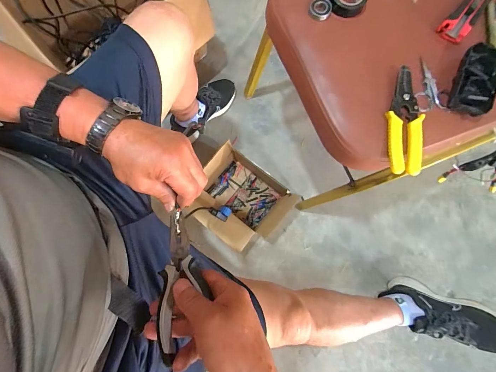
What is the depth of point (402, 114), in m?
0.395
